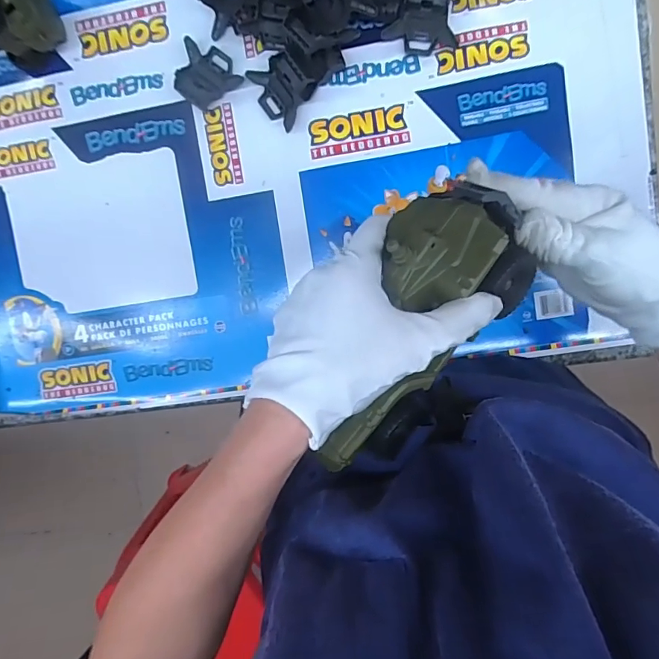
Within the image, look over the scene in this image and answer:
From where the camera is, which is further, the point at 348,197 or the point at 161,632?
the point at 348,197

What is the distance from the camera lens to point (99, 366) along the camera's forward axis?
0.518 m

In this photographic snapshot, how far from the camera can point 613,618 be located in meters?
0.160

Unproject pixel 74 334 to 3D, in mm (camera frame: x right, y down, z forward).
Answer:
(-278, 5, 516)

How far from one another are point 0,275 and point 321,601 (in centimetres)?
50.3

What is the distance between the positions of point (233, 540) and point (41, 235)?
0.417 m

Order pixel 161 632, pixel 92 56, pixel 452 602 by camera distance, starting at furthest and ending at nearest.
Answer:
pixel 92 56 > pixel 161 632 > pixel 452 602

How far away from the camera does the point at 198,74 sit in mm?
461

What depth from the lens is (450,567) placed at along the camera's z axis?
20.9 centimetres

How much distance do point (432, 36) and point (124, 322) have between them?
16.47 inches

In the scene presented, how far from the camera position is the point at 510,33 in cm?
43.6

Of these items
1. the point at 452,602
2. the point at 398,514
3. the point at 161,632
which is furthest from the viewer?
the point at 161,632

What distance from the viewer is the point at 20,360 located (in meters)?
0.528

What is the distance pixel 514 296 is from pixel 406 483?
0.137 meters

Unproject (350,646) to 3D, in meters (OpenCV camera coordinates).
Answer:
(0.008, 0.119, 0.178)

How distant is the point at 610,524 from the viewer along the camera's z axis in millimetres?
208

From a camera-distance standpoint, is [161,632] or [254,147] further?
[254,147]

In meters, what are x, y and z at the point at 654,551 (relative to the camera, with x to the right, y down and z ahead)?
(0.130, 0.089, 0.189)

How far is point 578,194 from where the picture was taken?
29.3 cm

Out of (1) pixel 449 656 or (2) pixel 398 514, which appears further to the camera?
(2) pixel 398 514

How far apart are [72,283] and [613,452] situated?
51.4 centimetres

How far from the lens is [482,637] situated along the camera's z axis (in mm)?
174

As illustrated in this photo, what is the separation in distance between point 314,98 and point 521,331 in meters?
0.306
